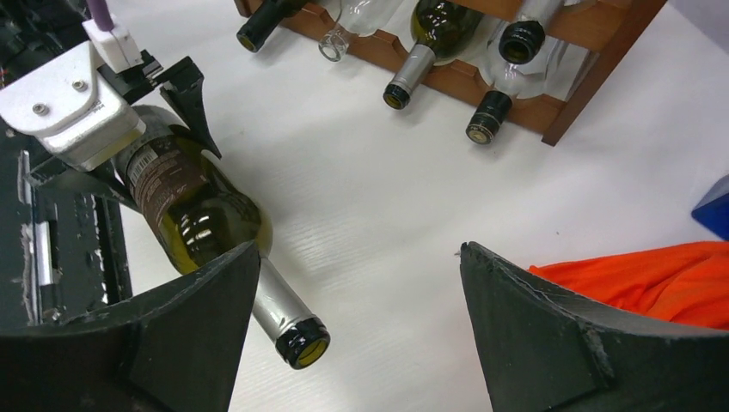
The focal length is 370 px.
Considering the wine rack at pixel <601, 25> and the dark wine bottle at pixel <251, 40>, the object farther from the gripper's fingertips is the dark wine bottle.
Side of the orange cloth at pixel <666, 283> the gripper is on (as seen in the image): left
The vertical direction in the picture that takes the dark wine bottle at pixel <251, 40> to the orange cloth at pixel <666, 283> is down.
